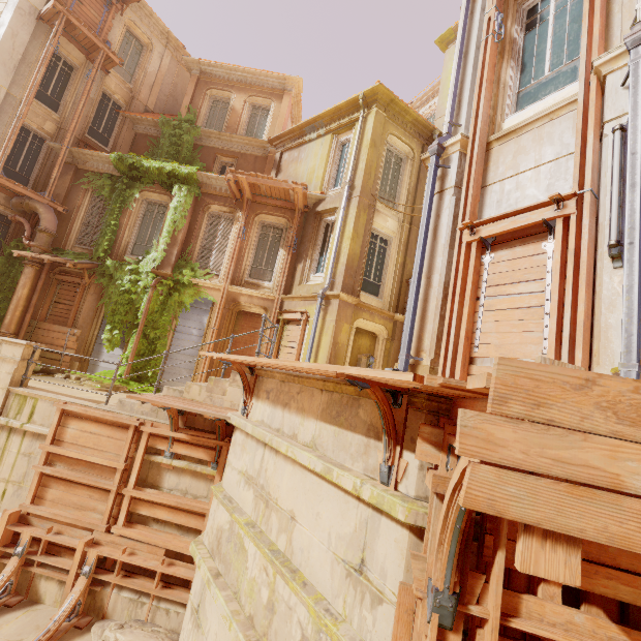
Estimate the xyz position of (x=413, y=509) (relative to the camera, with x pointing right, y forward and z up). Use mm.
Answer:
(738, 2627, -1505)

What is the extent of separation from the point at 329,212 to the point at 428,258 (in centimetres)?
855

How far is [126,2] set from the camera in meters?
16.2

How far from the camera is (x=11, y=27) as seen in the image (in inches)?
516

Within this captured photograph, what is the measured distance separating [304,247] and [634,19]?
1052cm

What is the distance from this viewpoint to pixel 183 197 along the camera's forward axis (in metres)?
13.8

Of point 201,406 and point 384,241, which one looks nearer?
point 201,406

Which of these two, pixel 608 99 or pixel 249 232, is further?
pixel 249 232

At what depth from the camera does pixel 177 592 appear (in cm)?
605

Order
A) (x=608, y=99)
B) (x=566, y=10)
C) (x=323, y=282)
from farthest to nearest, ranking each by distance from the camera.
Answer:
1. (x=323, y=282)
2. (x=566, y=10)
3. (x=608, y=99)

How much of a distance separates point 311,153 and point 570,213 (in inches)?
518

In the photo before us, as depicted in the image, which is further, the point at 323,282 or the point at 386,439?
the point at 323,282

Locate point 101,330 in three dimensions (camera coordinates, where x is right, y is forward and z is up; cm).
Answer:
(-884, 1331, -39)

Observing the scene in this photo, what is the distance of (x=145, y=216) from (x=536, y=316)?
1534cm

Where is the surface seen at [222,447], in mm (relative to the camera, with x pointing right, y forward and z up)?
(-1983, 6671, -2569)

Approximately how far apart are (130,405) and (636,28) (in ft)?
33.0

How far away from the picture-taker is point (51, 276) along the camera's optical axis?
13384 millimetres

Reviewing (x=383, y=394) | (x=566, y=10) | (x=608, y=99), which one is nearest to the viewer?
(x=383, y=394)

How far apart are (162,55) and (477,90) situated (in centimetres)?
2007

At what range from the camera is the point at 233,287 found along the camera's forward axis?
13.4m

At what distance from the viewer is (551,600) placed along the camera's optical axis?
229 centimetres

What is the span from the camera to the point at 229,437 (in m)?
6.80

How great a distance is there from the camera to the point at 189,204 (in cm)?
1382
